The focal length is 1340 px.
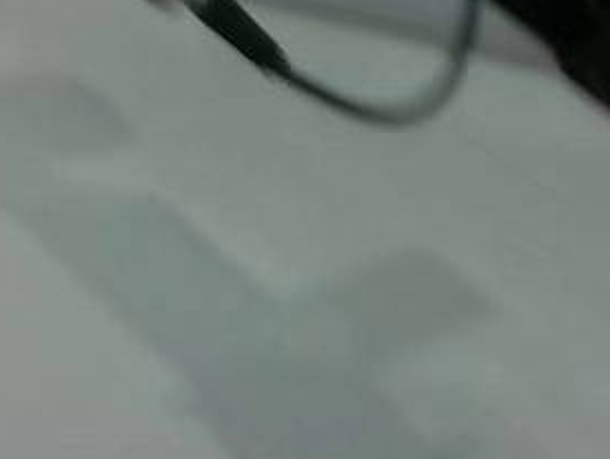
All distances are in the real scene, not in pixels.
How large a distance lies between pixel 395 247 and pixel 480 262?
39 mm

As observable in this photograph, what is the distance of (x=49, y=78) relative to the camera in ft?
1.84

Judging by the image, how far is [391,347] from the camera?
492 mm

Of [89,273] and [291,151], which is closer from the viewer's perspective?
[89,273]

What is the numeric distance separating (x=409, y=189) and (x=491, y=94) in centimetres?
13.3

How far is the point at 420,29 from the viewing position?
70.3 centimetres

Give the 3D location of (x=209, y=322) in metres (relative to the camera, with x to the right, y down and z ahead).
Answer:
(-0.033, 0.032, 0.466)

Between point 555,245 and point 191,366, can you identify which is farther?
point 555,245

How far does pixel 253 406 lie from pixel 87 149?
144mm

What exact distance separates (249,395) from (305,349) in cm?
3.8

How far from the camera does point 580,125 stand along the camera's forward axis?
0.71 meters

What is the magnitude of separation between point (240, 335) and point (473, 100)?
10.69 inches

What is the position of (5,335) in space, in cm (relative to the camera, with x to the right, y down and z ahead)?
(-9.5, 3.4, 42.5)

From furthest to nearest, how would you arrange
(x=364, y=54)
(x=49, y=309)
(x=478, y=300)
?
(x=364, y=54) > (x=478, y=300) > (x=49, y=309)

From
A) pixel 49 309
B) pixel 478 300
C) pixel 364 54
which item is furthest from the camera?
pixel 364 54

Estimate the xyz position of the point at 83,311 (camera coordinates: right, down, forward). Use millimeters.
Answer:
(-74, 27, 447)

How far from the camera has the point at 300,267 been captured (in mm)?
513

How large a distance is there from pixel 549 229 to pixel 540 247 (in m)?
0.02

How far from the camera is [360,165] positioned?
1.950 ft

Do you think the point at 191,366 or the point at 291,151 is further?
the point at 291,151

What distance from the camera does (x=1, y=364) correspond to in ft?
1.36

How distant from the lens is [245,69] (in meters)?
0.63

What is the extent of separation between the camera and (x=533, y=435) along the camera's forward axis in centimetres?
48.0
